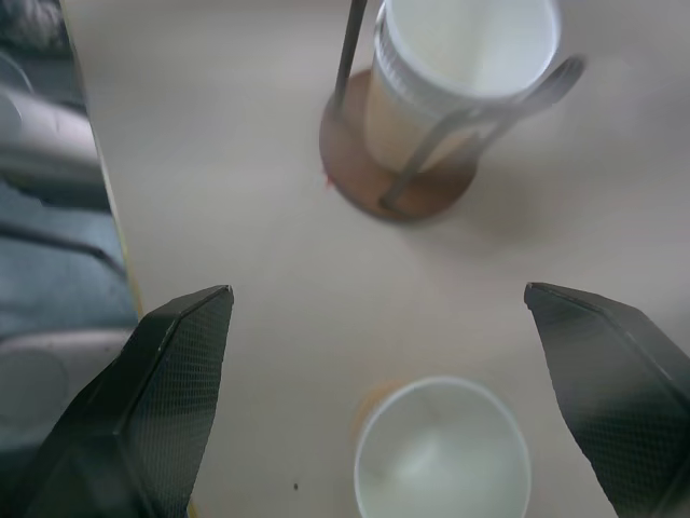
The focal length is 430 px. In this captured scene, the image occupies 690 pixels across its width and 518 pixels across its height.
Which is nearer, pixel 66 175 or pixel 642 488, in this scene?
pixel 642 488

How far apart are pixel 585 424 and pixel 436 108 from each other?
0.140m

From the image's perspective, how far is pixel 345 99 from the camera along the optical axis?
279 mm

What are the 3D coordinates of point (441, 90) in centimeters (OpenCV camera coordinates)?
(4.1, -6.8, 17.1)

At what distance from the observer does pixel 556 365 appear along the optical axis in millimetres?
89

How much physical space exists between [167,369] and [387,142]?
0.196m

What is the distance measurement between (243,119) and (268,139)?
2.1cm

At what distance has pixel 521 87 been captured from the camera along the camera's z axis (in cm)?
17.3

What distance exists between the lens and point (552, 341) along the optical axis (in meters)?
0.091

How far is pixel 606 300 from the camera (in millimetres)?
80

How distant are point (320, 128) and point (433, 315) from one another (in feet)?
0.456

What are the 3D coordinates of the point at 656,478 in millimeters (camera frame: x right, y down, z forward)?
(47, 33, 63)

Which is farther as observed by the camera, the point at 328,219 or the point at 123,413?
the point at 328,219

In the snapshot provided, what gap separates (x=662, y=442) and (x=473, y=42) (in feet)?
0.548

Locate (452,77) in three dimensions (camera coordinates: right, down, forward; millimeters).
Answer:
(46, -76, 175)

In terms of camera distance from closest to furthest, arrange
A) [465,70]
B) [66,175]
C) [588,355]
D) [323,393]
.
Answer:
[588,355] → [465,70] → [323,393] → [66,175]

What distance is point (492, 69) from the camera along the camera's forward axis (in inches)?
6.98

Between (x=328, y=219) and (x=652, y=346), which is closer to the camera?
(x=652, y=346)

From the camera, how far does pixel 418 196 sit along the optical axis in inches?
10.75

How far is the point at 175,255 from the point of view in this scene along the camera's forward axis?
25.5cm

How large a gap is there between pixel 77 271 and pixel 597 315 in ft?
3.666

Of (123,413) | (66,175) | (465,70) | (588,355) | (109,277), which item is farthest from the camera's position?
(109,277)

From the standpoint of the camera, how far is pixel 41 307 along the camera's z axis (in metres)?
0.953
